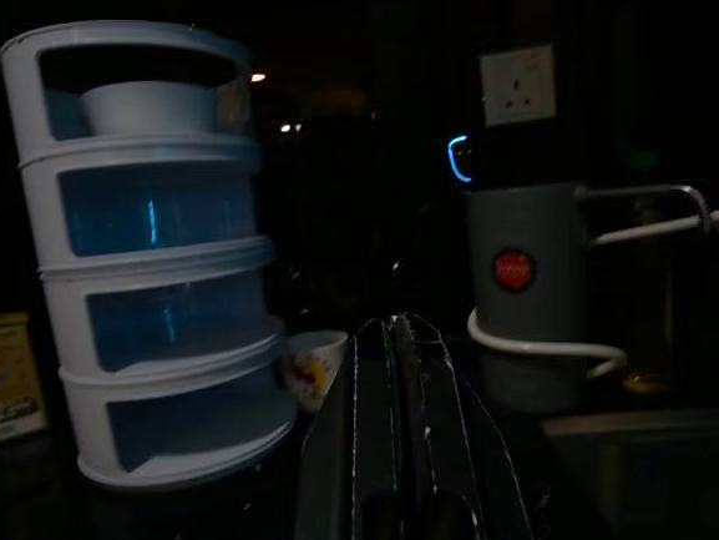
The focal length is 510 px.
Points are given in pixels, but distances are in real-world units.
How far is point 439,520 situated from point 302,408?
0.556 meters

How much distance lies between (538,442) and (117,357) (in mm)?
412

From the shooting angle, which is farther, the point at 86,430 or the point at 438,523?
the point at 86,430

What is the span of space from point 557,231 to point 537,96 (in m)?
0.216

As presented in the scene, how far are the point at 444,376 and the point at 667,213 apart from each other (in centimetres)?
56.8

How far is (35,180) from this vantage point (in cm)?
44.3

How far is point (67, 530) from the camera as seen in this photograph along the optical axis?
42.4 centimetres

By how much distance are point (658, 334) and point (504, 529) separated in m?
0.574

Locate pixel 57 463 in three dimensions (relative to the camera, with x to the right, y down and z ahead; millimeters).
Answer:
(-327, 210, 545)

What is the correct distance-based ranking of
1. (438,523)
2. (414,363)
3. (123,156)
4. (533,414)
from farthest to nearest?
(533,414) → (123,156) → (414,363) → (438,523)

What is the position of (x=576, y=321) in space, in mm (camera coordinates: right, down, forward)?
(226, 53, 526)

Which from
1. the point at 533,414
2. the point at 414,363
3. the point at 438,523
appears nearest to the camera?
the point at 438,523

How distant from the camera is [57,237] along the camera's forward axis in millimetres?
445

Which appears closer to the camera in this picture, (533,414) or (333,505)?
(333,505)

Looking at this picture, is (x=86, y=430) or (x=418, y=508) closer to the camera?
(x=418, y=508)

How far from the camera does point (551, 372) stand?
0.528m

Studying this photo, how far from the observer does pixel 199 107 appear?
20.03 inches

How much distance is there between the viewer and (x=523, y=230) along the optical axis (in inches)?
20.11

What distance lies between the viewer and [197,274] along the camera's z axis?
1.509ft

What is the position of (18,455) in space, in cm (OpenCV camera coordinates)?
(-38.8, 21.2, 57.1)

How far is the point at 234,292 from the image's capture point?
62.3 cm

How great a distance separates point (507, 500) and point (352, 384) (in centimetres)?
2.8

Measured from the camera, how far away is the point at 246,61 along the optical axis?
0.531 meters
